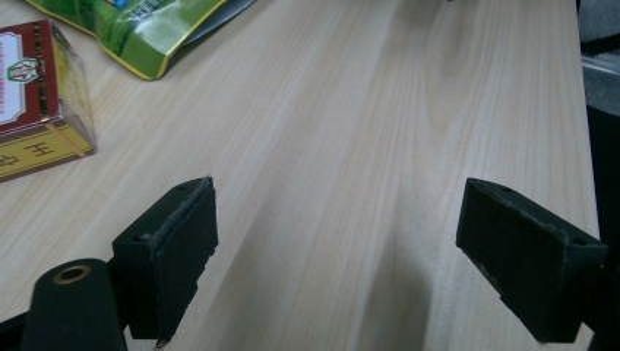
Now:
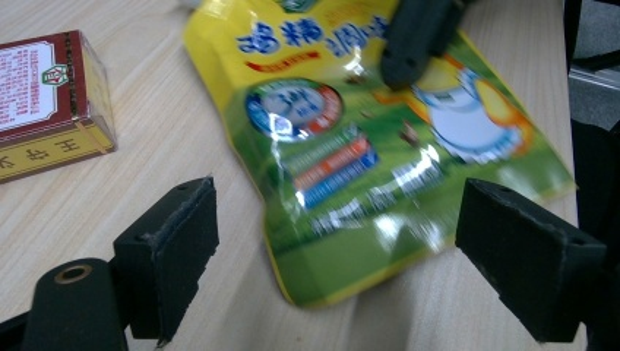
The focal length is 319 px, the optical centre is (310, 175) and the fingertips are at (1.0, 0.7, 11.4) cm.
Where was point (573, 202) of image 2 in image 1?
[592, 200]
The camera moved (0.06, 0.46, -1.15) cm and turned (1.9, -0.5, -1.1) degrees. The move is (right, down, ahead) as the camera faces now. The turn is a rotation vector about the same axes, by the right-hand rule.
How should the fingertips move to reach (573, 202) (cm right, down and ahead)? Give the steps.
Match in image 1: (592, 200)
Lens distortion: small
Corrected for the turn = (592, 200) rotated by (-1.9, 0.5, 1.1) degrees = (597, 216)
Shift in x = 597 - 573 = 24 px
Pixels from centre = 597 - 310 = 287 px
Depth = (focal length * move right - pixels from centre * move ahead) / shift = (319 * 0.06 - 287 * (-1.15)) / 24 = (19.14 - (-330.05)) / 24 = 349.19 / 24 = 14.5 cm
Right of the camera ~ 12.2 cm
Down from the camera ~ 1.2 cm
Offset = (right, down, depth) - fingertips = (12.2, 1.2, 14.5) - (1.0, 0.7, 11.4) = (11.2, 0.5, 3.1) cm
Between the fingers? no
